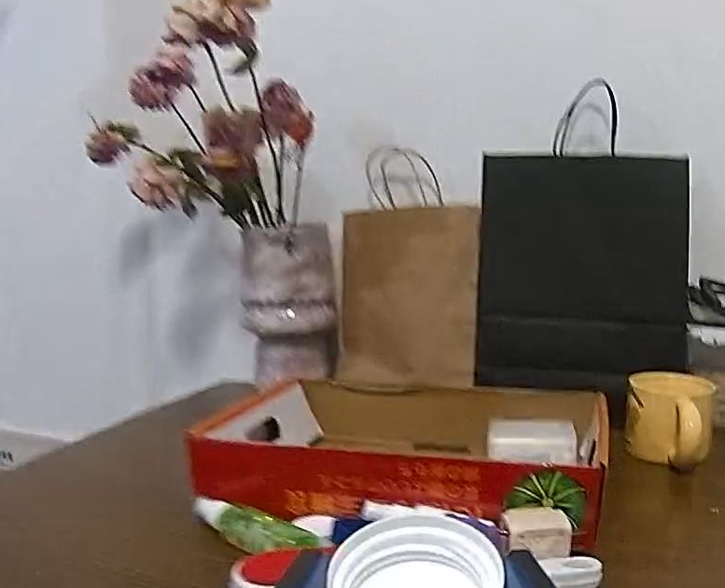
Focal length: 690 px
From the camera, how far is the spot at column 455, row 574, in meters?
About 0.130 meters.
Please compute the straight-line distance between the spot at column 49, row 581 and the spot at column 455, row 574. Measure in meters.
About 0.422 meters.
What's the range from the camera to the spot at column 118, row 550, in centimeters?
About 49.1 centimeters.
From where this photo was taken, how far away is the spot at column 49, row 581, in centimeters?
About 43.7 centimeters.
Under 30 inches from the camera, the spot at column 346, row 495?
Yes.
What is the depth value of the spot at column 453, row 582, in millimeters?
About 128 millimeters.
